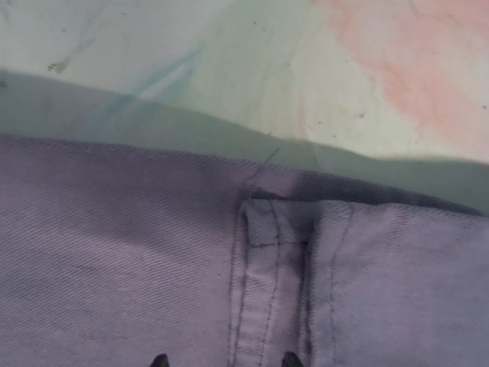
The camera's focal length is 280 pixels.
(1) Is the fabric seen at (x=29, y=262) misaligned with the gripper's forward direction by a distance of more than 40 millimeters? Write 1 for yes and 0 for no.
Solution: 1
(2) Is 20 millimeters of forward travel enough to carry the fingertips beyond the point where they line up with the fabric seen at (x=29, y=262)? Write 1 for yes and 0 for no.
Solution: 0
